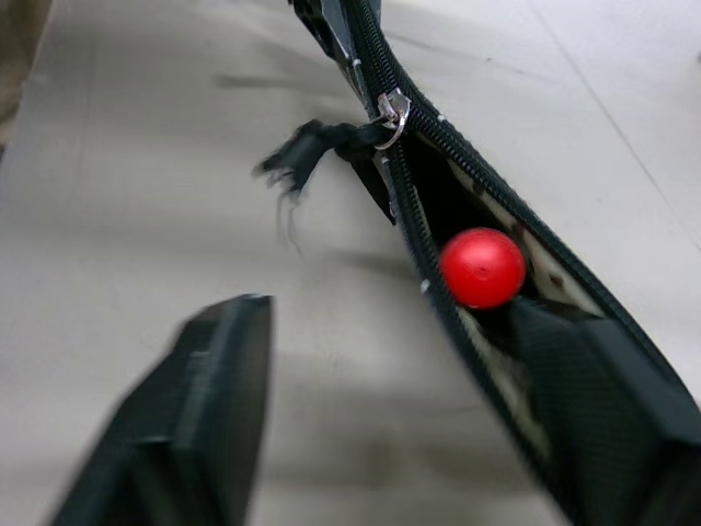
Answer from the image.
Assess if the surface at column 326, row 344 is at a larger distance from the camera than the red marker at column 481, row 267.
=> Yes
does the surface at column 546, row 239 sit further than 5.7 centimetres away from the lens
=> Yes
